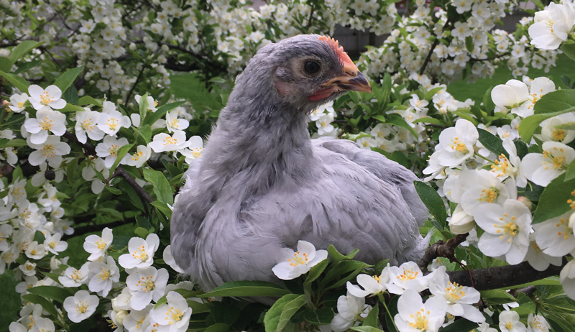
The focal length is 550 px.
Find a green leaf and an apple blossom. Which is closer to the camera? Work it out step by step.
Green leaf: pixel (246, 289), depth ≈ 34.7 cm
Apple blossom: pixel (504, 230), depth ≈ 27.9 cm
Comparison: 27.9 < 34.7
Answer: apple blossom
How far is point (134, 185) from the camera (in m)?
0.516
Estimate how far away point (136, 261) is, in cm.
42.3
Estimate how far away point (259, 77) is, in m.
0.403
